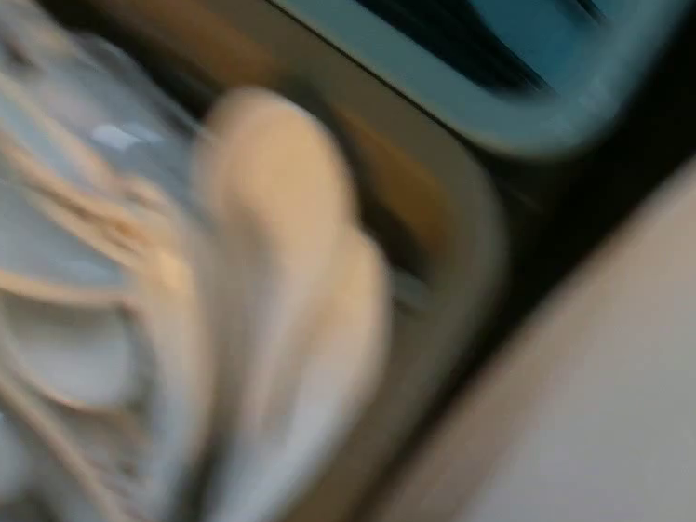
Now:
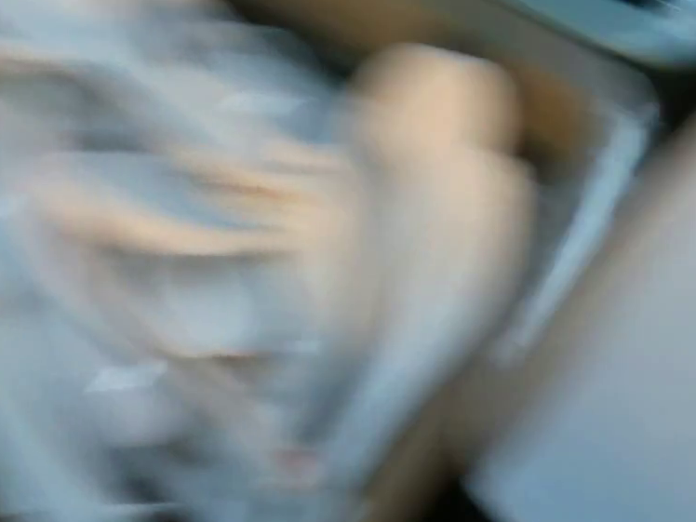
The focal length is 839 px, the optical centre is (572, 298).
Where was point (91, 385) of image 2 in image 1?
out of view
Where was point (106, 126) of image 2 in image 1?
out of view
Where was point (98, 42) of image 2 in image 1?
out of view
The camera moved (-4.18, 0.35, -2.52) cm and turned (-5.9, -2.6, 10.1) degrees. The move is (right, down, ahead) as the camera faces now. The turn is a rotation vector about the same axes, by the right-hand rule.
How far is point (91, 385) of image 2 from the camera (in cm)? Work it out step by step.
Same point in image 1: out of view, so can't triangulate
Depth ≈ 26.8 cm
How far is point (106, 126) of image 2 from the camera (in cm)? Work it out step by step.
Same point in image 1: out of view, so can't triangulate
Depth ≈ 26.8 cm
